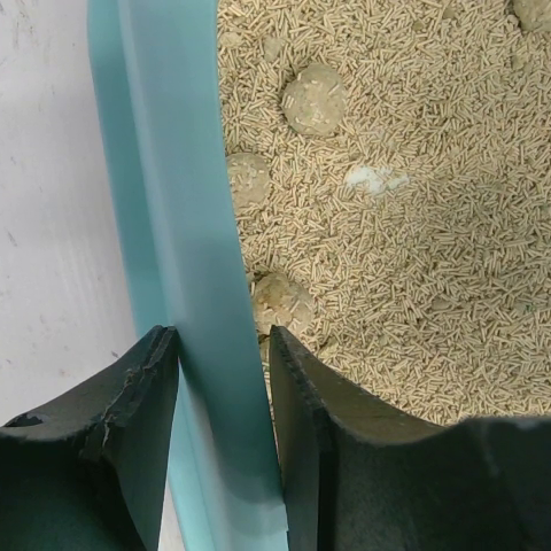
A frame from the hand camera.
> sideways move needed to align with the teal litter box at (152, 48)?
0.016 m to the left
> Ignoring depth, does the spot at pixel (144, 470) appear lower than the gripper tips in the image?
yes
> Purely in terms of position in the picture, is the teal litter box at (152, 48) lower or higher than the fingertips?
higher
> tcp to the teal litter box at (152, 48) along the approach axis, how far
0.018 m
